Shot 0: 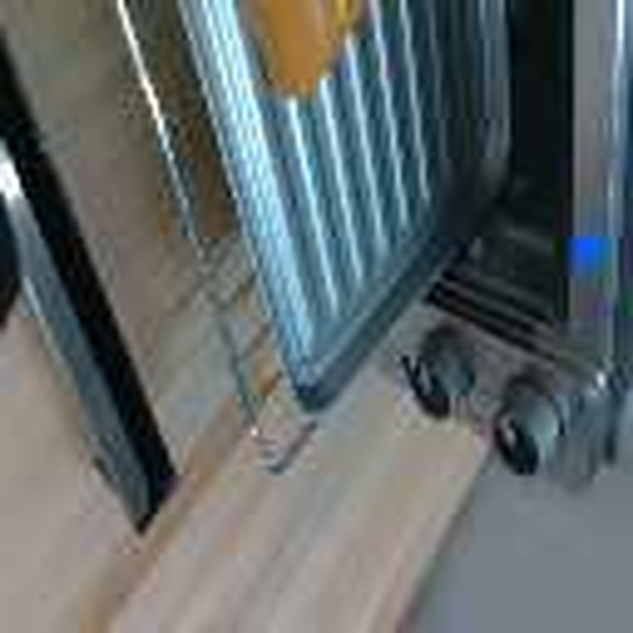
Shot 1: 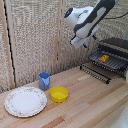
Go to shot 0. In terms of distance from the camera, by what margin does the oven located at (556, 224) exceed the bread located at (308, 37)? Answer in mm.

126

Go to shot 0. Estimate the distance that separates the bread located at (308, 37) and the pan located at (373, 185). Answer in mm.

94

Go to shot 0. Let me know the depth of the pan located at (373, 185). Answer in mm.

344

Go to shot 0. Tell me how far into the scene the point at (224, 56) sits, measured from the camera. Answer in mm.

262

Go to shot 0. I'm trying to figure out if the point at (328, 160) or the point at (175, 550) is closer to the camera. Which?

point at (328, 160)

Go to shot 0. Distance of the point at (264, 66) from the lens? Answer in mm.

277

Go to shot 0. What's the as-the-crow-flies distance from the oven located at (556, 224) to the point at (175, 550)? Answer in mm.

298

